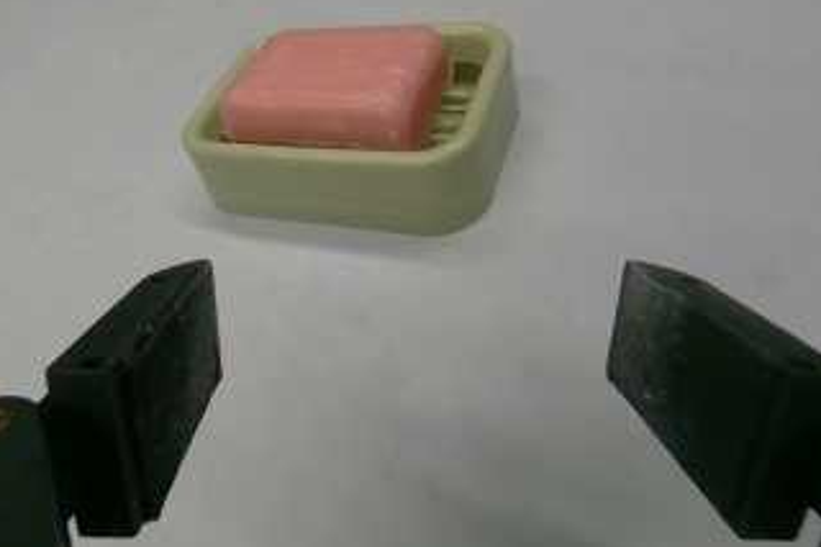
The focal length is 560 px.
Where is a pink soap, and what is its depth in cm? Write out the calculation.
Location: (337, 88)
Edge pixels: (232, 88), (442, 88)
Size in the image = 442 - 232 = 210 px
Real size: about 7.9 cm
Distance = focal length * real size / size in the image = 560 * 7.9 / 210 = 21.1 cm
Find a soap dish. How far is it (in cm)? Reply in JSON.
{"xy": [411, 191], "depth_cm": 18.7}
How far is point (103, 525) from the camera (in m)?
0.069
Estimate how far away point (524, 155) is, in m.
0.214
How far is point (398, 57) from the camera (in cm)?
19.6
